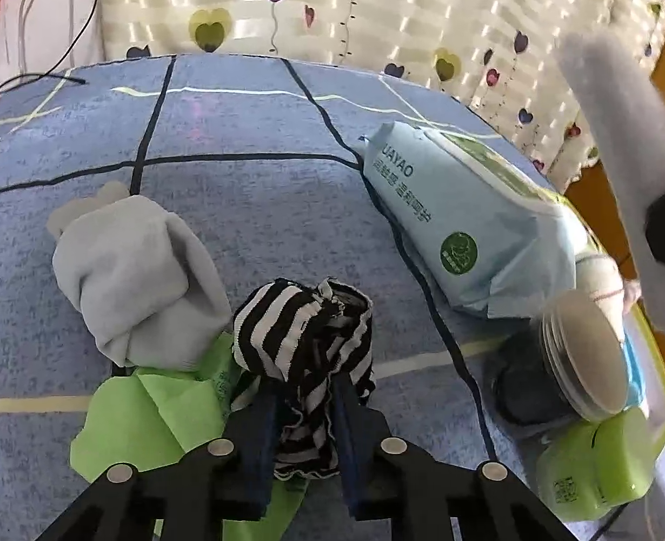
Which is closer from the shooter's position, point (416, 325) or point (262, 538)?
point (262, 538)

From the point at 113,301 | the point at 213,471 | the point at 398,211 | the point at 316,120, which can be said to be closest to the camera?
the point at 213,471

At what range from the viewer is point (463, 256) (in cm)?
17.7

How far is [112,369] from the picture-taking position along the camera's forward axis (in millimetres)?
110

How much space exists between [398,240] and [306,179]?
7.4 centimetres

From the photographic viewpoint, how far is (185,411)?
0.314ft

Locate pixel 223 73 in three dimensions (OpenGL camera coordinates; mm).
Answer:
(-126, 244, -340)

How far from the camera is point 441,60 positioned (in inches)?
22.98

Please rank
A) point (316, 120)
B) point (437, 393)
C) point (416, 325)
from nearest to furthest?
point (437, 393) < point (416, 325) < point (316, 120)

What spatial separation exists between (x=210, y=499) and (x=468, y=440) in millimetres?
128

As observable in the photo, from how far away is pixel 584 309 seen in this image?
137 mm

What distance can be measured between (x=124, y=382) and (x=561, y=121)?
1082 mm

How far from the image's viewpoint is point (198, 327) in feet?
0.375

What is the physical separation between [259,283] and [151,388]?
0.246ft

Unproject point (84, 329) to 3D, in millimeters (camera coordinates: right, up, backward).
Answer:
(-110, -24, -116)

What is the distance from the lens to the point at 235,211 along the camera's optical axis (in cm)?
18.7

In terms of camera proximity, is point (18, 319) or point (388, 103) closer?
point (18, 319)

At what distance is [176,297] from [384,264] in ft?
0.393

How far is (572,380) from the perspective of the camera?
11.0 cm

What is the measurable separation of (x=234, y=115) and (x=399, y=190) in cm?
16.8

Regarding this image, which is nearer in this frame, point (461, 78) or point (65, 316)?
point (65, 316)

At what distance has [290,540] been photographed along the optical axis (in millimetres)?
90

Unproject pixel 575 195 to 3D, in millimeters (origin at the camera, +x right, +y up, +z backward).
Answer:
(809, 264, -866)
